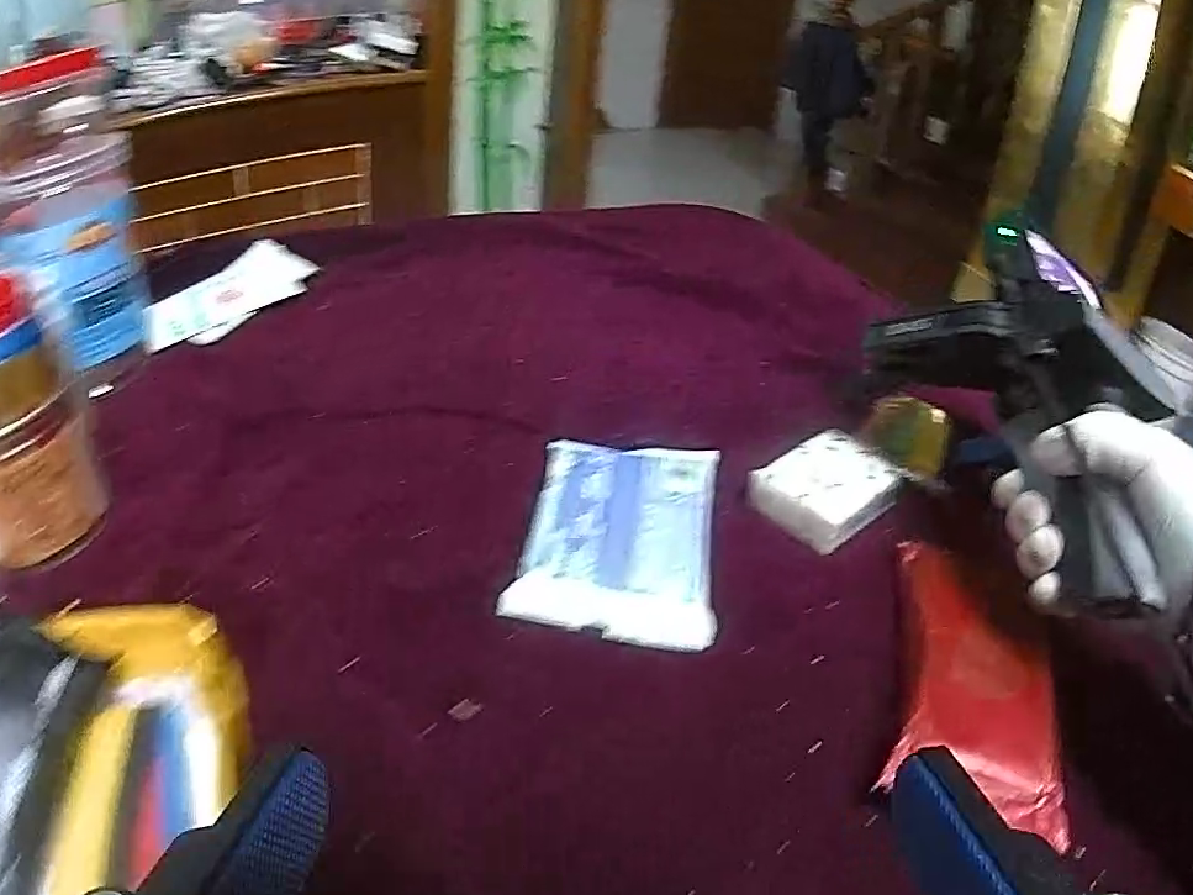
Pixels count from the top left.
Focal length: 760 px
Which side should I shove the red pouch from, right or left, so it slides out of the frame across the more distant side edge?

right

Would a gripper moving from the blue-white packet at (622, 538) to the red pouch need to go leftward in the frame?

no

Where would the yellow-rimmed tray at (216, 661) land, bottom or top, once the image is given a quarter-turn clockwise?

top

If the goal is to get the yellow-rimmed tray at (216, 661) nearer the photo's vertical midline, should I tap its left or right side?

left

